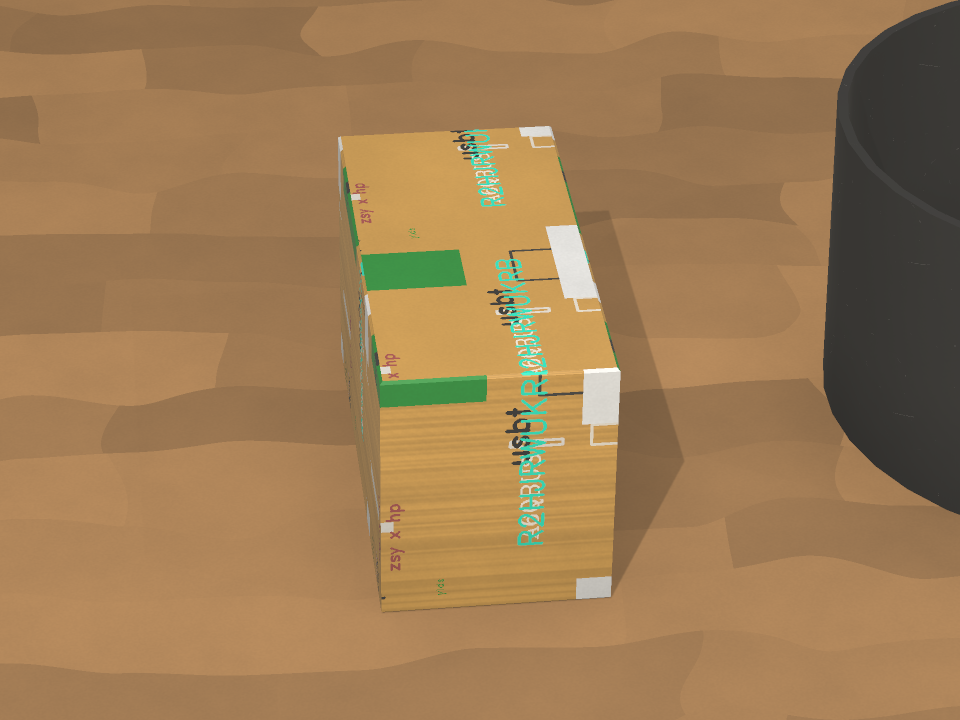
Question: Identify the one closer to the camera: the box at (476,370) or the surface at (74,57).
Answer: the box at (476,370)

Question: how far away is the surface at (548,302) from the camera in this shot
A rough figure will do.
Answer: 86 cm

Question: Under 220 cm from the camera, the surface at (55,448)? True or false?
Answer: true

Question: What's the distance to the surface at (616,334) from the camera position? A rough figure will do.
Answer: 99 cm

Question: what depth is the surface at (188,462) at
A rough figure will do.
Answer: 93 cm

